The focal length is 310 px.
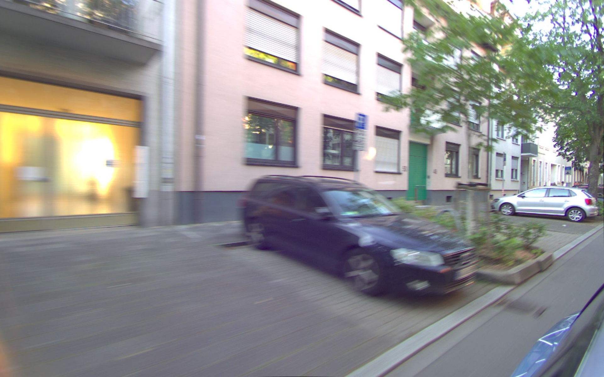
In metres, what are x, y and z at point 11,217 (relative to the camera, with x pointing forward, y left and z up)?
(6.25, 5.73, -0.62)

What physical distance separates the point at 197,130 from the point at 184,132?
326 mm

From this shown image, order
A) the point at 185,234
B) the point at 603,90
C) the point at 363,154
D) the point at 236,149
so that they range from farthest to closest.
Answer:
the point at 603,90
the point at 363,154
the point at 236,149
the point at 185,234

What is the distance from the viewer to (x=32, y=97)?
9.57 m

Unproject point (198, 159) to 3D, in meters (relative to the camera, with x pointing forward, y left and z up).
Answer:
(8.14, 2.58, 0.65)

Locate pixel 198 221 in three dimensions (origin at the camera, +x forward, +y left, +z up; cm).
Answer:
(814, 259, -93)

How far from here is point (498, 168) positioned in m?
22.9

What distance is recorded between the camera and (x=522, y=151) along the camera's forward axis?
2665cm

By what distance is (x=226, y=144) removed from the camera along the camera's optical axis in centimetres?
880

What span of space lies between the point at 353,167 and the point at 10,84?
10.8m

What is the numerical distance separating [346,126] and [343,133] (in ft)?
6.34

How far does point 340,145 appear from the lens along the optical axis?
12220mm

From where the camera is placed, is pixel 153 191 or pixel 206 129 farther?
pixel 206 129

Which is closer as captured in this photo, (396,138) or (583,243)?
(583,243)

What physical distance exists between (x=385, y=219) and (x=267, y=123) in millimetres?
9757

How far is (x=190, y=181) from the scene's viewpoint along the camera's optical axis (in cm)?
814

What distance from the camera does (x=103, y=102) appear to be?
391 inches

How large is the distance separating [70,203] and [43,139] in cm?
138

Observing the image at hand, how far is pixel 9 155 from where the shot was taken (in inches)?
242

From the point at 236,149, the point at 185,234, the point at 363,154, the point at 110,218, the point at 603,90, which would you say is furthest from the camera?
the point at 603,90

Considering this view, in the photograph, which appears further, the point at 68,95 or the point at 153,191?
the point at 68,95

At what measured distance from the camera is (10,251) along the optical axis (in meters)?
5.02

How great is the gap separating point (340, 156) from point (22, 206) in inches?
371
